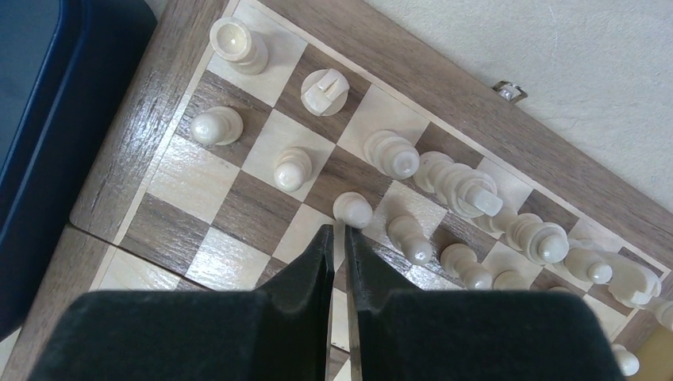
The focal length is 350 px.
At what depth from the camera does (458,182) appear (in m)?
0.112

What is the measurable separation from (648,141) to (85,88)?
0.880 ft

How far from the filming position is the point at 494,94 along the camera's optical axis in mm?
151

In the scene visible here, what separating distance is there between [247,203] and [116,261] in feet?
0.215

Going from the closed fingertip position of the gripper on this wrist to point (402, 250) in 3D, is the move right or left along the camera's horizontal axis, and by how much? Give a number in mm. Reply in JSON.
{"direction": "right", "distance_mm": 27}

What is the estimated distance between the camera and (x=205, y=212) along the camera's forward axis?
15.2 cm

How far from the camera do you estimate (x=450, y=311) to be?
3.3cm

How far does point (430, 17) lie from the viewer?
0.535 ft

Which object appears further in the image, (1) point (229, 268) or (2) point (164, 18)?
(1) point (229, 268)

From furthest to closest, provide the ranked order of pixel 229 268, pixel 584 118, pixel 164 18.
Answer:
pixel 584 118 → pixel 229 268 → pixel 164 18

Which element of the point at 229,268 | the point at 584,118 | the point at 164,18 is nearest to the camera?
the point at 164,18

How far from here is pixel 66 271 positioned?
0.154 metres

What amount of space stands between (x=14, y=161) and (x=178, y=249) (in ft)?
0.215

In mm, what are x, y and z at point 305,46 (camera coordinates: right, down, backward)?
(-15, -61, -139)

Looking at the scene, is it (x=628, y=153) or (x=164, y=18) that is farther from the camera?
(x=628, y=153)

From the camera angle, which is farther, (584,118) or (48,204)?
(584,118)

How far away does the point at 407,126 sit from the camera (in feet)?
0.494

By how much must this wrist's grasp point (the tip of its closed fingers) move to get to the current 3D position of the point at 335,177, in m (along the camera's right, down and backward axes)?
(-0.002, -0.023, -0.004)

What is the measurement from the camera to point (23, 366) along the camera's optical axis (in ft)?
0.540

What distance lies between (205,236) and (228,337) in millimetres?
134

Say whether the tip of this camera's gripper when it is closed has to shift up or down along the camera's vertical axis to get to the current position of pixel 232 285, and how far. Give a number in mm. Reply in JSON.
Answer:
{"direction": "down", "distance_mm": 27}

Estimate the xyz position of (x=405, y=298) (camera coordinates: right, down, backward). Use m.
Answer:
(0.007, 0.011, -0.037)

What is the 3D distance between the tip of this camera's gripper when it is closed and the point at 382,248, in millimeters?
26

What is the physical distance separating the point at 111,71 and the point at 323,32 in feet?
0.270

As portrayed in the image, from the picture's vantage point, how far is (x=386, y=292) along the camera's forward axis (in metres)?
0.077

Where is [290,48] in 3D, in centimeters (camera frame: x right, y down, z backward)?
(-2.1, -6.0, -13.9)

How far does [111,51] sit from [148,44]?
15 mm
